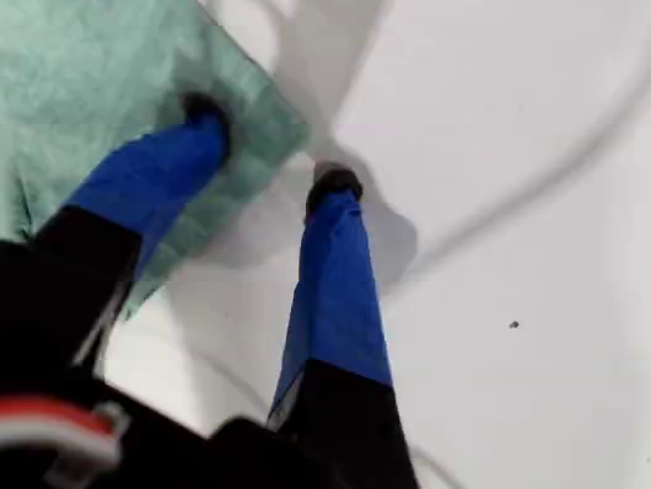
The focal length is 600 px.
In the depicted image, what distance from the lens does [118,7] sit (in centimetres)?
17.0

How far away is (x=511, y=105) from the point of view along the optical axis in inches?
6.43

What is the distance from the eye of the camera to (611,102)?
156 millimetres

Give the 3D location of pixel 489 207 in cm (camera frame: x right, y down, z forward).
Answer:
(4.9, -1.1, 18.0)

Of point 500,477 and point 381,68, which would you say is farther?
point 500,477

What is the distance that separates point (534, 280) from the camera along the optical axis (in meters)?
0.189

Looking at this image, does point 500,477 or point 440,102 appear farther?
point 500,477

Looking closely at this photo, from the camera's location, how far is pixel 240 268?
0.219 metres

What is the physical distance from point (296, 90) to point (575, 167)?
8.1cm

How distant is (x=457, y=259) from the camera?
0.631ft

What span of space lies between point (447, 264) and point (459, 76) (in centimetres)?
6.0

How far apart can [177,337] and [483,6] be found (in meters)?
0.164

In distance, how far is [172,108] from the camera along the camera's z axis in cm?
18.5

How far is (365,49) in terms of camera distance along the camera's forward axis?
0.544 feet

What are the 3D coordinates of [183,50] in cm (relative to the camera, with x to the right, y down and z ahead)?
(-4.1, -5.6, 17.5)

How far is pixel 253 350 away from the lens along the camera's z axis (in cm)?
23.7

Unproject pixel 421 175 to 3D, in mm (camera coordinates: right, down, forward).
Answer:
(29, -21, 180)

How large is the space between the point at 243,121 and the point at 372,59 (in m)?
0.042

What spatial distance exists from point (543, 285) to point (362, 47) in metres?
0.091

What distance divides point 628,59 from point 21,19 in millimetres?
165
